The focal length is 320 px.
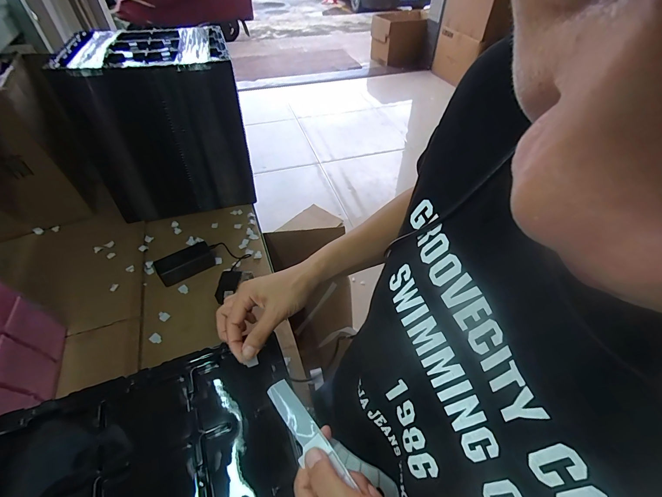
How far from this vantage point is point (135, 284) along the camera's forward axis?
0.758m

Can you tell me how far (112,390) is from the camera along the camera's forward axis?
0.398 meters

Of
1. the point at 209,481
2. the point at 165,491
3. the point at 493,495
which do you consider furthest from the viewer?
the point at 165,491

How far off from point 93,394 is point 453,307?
0.437 meters

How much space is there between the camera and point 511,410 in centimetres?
18.3

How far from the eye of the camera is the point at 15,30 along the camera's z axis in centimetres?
74.0

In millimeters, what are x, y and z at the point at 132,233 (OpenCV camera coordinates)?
(-534, -42, 864)

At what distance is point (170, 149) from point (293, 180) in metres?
1.389

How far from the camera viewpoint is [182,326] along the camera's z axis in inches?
27.85

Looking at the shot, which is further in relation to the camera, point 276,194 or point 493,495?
point 276,194

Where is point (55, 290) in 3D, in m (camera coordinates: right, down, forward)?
(-0.625, 0.094, 0.729)

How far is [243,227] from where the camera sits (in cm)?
90.4

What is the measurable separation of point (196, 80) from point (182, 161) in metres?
0.205

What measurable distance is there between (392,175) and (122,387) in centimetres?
210.4

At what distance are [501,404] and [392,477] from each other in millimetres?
175

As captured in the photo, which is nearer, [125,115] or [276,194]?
[125,115]

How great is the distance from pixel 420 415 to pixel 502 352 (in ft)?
0.265

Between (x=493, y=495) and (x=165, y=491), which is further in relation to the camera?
(x=165, y=491)

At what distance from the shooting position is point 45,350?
0.597 metres

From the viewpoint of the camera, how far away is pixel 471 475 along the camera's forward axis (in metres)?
0.200

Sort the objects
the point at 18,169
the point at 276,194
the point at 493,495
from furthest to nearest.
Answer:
the point at 276,194, the point at 18,169, the point at 493,495

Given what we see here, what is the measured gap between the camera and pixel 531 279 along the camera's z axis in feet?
0.644

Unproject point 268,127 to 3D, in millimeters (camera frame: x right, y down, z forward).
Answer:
(-492, -945, 2510)
